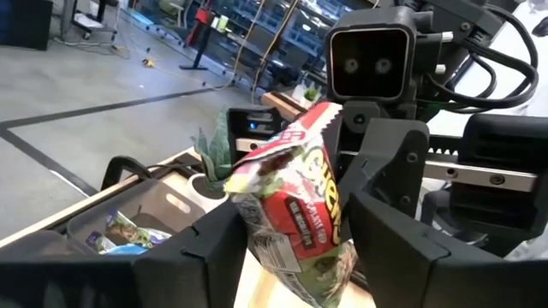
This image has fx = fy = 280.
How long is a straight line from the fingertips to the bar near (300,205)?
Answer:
Close to 0.028 meters.
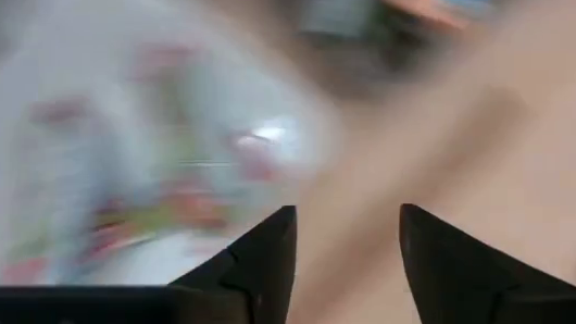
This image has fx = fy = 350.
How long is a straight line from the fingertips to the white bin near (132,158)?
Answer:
Close to 0.177 meters.
